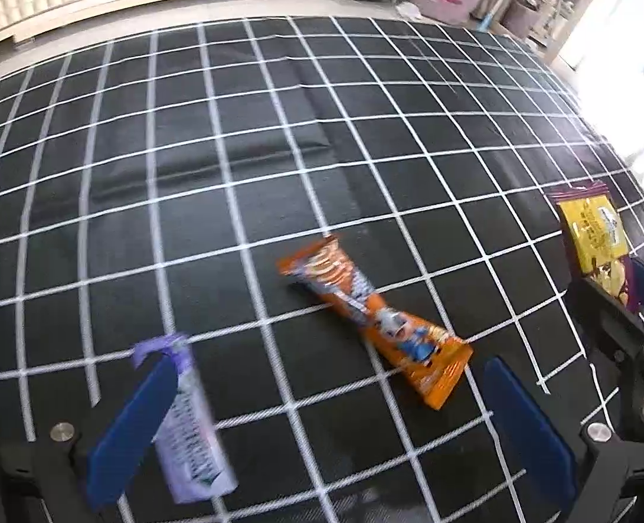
Is the orange snack bar less than 90 millimetres from the camera? Reply YES or NO.
NO.
Estimate the camera's range to point column 337, row 482.
168 millimetres.
Order point column 193, row 191 and point column 90, row 16 by distance to the camera: which is closest?
Point column 193, row 191.
Please report the distance between the lens and the white grid at column 264, row 136.
265 millimetres.
